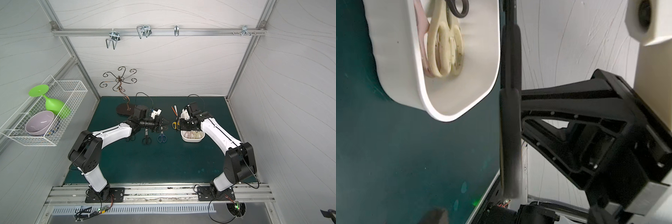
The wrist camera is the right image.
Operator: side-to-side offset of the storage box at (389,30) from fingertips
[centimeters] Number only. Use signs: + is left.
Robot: 10.5
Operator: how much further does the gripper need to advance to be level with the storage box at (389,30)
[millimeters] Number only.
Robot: 128
